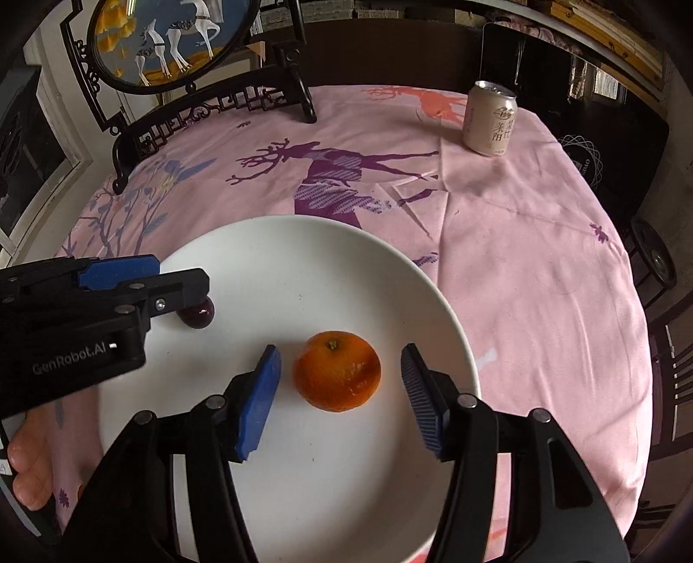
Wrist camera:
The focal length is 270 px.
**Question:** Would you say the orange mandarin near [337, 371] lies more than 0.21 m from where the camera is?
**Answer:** No

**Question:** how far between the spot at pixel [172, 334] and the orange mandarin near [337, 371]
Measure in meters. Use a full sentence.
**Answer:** The real-world distance between the spot at pixel [172, 334] and the orange mandarin near [337, 371] is approximately 0.140 m.

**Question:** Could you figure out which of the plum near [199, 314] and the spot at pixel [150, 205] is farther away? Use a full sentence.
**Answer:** Of the plum near [199, 314] and the spot at pixel [150, 205], the one farther from the camera is the spot at pixel [150, 205].

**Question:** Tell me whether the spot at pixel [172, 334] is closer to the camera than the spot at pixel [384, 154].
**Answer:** Yes

